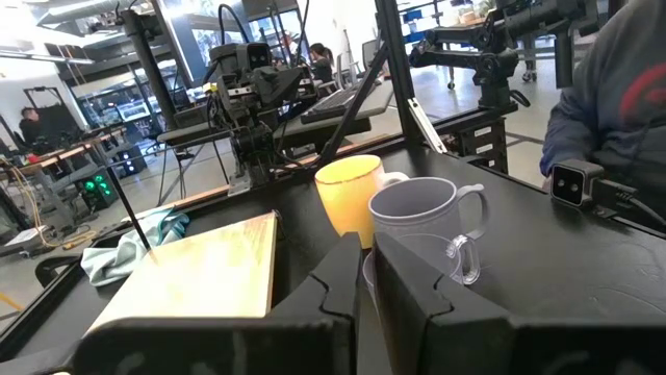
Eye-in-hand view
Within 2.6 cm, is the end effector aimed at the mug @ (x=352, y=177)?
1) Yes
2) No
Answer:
2
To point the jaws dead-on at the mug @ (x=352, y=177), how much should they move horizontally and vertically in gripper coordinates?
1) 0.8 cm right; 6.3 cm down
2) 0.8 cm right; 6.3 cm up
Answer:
1
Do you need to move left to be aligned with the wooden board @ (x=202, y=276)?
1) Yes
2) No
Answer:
1
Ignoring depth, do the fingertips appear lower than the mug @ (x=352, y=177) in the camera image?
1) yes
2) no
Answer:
1
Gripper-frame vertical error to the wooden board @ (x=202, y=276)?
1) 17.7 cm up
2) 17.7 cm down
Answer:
2
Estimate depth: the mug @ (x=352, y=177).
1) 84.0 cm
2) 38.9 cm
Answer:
2
